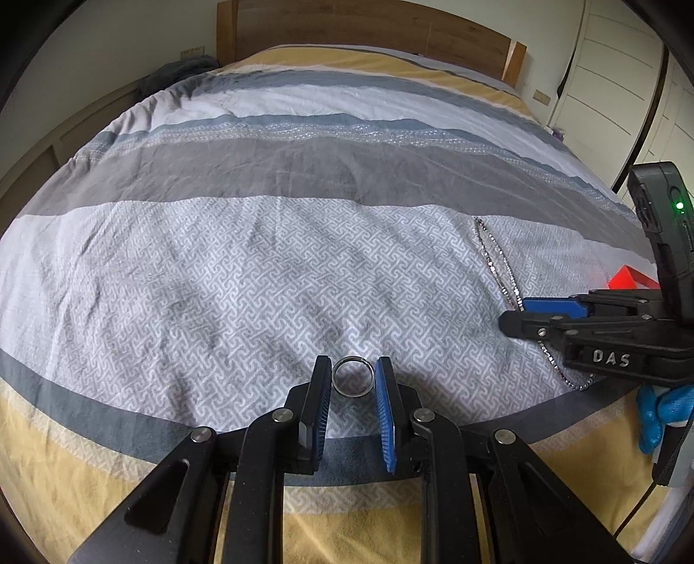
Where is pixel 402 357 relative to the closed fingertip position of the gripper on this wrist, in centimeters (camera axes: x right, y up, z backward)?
(2.7, 0.2, -0.8)

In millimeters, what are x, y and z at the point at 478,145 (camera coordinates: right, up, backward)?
(207, 246, -354)

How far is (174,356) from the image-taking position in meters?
0.12

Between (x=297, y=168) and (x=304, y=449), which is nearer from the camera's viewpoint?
(x=304, y=449)

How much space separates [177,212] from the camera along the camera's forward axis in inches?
7.20

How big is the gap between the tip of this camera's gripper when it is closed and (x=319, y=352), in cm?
1.8

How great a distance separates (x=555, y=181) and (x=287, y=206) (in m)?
0.49

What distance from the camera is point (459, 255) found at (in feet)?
0.62

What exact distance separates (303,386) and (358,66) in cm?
120.4

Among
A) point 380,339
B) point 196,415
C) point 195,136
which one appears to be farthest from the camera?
point 195,136

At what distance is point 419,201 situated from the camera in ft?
0.75

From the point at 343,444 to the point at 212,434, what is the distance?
65 mm

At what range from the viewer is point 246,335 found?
0.13 m

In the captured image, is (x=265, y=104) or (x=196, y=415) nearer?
(x=196, y=415)

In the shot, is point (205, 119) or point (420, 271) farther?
point (205, 119)

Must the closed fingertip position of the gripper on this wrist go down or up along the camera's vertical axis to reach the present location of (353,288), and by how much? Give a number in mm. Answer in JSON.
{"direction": "up", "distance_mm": 39}

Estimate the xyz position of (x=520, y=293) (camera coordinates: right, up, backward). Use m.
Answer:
(0.127, 0.001, -0.174)

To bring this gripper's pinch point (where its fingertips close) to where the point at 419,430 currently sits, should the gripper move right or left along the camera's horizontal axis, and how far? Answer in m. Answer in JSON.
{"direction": "right", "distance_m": 0.021}

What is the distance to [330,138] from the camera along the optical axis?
0.30 m

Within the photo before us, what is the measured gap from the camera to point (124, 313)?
0.12 meters

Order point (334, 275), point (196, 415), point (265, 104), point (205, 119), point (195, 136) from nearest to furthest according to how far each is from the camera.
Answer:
point (196, 415) → point (334, 275) → point (195, 136) → point (205, 119) → point (265, 104)

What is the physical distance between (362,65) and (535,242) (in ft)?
3.56

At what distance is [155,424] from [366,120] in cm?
45.3

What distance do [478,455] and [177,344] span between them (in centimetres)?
14.6

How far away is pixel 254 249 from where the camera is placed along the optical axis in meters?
0.17

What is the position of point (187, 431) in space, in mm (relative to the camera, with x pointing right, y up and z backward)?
(-78, -65, -97)

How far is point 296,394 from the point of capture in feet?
0.31
